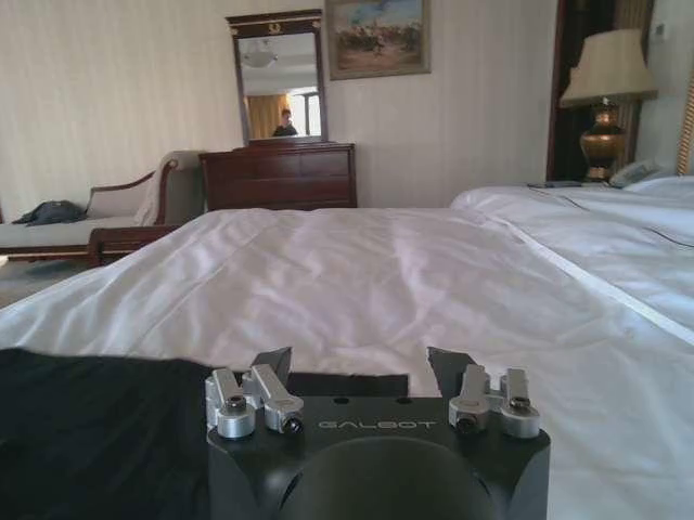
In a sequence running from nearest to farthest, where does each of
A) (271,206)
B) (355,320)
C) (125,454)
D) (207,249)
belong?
(125,454)
(355,320)
(207,249)
(271,206)

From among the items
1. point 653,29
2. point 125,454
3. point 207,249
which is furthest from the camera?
point 653,29

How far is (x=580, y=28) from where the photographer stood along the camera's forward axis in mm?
3074

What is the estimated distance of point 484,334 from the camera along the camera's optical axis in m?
0.570

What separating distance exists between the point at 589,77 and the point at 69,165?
13.104ft

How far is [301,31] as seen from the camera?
3296 mm

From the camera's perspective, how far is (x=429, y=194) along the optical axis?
3.627 m

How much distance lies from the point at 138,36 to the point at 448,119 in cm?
261.7

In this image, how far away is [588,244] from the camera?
82.3 centimetres

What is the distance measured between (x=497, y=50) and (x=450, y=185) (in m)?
1.096

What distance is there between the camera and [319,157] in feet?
10.276

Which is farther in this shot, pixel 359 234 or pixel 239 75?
pixel 239 75

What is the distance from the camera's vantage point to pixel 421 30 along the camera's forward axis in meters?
3.286

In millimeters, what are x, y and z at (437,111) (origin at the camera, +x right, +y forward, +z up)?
(774, 3447, 1242)

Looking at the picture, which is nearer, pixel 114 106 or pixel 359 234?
pixel 359 234

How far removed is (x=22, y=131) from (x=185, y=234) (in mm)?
3427

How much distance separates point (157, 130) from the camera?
11.856 ft

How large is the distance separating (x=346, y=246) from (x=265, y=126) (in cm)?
278.4

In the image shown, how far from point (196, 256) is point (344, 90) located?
2.816 metres

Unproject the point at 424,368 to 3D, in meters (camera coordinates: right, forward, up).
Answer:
(0.099, 0.511, -0.128)

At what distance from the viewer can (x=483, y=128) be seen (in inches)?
136.14

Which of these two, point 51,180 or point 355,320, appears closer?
point 355,320

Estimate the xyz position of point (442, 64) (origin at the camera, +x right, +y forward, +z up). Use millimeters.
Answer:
(798, 3351, 1581)
